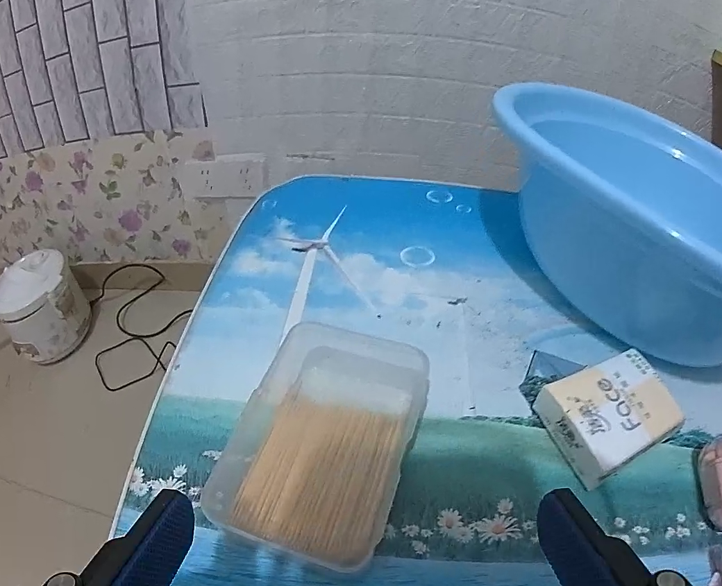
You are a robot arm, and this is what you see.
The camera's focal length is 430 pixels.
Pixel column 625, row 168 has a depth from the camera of 300mm.
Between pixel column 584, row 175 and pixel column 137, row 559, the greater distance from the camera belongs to pixel column 584, row 175.
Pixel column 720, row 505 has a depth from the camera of 121mm.
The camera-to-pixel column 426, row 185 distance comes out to 333mm.
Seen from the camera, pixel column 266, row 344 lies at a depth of 209mm.
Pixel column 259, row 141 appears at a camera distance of 752mm.
